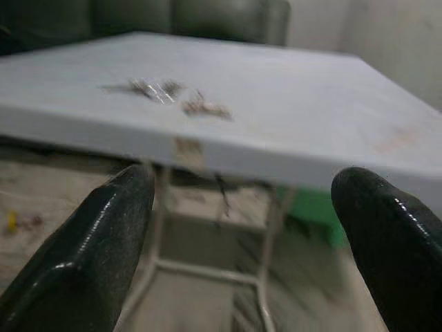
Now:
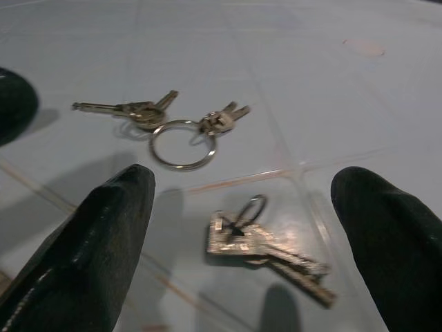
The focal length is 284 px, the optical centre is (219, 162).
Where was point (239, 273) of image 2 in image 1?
[192, 121]
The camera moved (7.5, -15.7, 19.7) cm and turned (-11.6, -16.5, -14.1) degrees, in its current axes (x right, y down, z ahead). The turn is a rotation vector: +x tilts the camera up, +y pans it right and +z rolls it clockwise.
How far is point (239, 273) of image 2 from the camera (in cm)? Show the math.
Match in image 1: (192, 121)
Lens distortion: small
Without the rotation = (192, 121) rotated by (11.6, 16.5, 14.1) degrees = (294, 63)
Shift in y = 63 - 273 = -210 px
Pixels from centre = 63 - 162 = -99 px
Depth = (focal length * move down - pixels from centre * move ahead) / shift = (284 * (-15.7) - (-99) * 19.7) / (-210) = (-4458.8 - (-1950.3)) / (-210) = -2508.5 / (-210) = 11.9 cm
